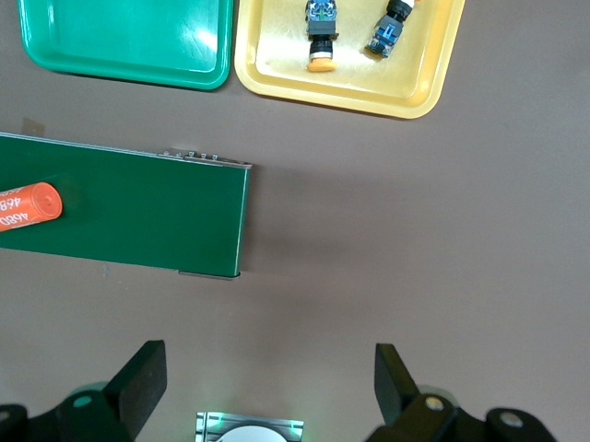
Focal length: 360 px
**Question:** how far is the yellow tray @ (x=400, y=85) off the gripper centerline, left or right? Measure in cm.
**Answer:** right 15.2 cm

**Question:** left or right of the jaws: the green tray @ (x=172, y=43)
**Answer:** left

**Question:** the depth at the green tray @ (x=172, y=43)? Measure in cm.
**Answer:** approx. 45.6 cm

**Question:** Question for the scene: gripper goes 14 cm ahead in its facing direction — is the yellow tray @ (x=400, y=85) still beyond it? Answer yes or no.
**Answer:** yes

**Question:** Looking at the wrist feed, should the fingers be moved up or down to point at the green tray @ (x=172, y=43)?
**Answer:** up

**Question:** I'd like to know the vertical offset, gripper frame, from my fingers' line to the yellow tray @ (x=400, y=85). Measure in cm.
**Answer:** up 20.7 cm

